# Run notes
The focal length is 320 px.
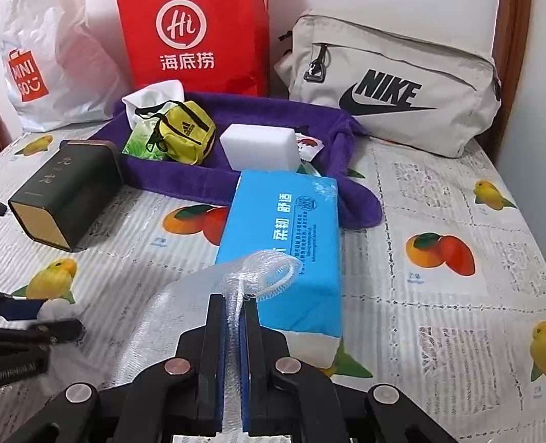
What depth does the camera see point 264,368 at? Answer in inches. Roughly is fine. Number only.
3

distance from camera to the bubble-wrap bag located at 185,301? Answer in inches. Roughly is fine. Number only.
5

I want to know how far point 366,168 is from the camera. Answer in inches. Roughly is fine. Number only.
15

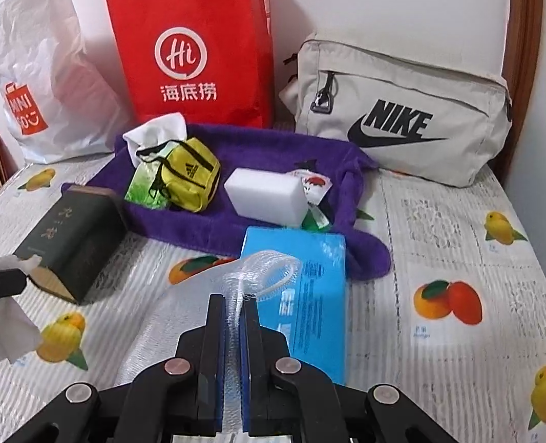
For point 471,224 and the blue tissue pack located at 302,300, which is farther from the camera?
point 471,224

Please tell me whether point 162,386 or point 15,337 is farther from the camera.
point 15,337

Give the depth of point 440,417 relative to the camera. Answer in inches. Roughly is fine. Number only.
8

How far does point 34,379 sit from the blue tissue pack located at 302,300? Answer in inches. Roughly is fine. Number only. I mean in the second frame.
10

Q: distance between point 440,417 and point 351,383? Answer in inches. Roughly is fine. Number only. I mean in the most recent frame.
3

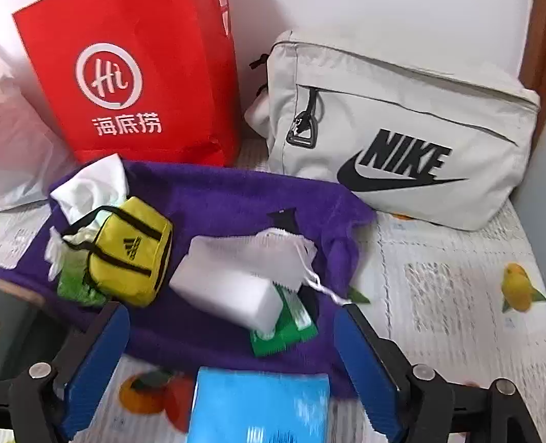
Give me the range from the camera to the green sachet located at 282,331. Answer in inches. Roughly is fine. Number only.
10

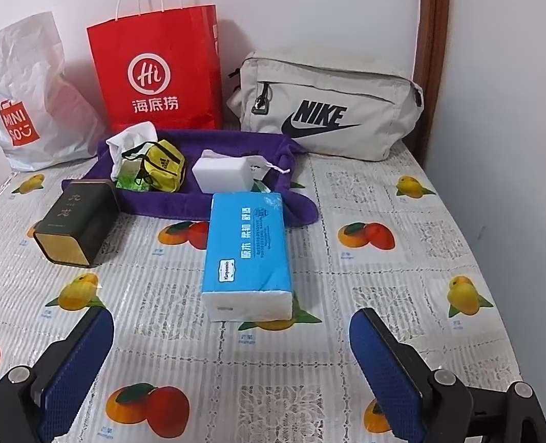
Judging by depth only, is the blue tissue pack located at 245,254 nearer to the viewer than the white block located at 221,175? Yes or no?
Yes

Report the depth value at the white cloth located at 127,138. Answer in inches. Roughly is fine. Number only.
20

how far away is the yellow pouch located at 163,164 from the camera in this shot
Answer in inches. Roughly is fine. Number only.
19

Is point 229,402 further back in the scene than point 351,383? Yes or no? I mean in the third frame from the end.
No

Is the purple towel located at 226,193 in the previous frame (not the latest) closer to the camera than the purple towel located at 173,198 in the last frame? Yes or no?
Yes

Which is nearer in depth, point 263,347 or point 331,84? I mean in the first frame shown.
point 263,347

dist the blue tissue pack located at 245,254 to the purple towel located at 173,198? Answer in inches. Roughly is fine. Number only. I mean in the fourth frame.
7

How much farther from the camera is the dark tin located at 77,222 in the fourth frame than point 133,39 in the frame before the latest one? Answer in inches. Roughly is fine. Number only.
4

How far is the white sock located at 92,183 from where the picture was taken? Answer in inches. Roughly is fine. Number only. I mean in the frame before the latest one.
12

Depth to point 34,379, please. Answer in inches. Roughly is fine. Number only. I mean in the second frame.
8

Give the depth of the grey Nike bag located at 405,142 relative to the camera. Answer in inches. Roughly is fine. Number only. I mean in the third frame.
11

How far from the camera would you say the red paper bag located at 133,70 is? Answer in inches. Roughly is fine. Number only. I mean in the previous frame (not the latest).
11

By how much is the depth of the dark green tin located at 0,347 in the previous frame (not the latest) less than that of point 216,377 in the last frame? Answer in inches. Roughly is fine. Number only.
4

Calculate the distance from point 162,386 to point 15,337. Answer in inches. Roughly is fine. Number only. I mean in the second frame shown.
7

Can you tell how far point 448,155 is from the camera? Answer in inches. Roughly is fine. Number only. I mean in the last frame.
26

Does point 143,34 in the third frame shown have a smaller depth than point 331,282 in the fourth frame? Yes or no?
Yes

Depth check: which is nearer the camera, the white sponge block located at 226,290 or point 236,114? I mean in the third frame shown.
white sponge block located at 226,290

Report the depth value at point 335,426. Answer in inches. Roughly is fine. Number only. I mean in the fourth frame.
9

